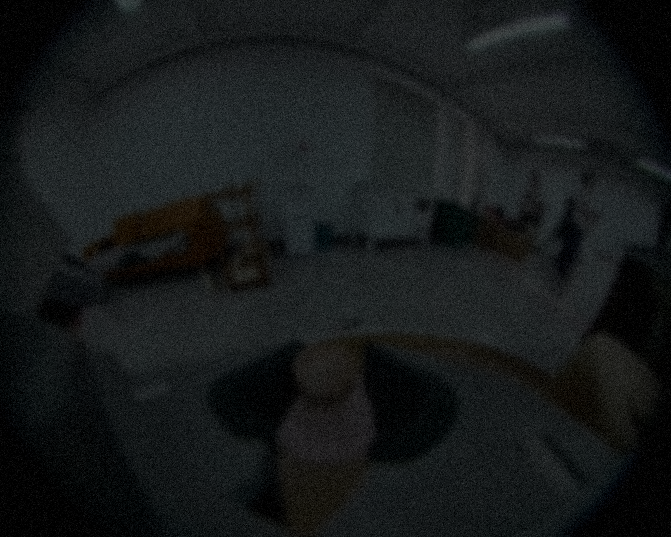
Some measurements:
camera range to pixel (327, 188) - 1.77 m
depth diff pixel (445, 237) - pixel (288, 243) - 0.50 m
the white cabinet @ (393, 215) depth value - 1.64 m
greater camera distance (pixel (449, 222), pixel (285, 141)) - Pixel (449, 222)
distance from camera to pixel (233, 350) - 0.60 m
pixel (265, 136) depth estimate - 1.35 m
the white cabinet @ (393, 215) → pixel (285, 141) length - 1.34 m
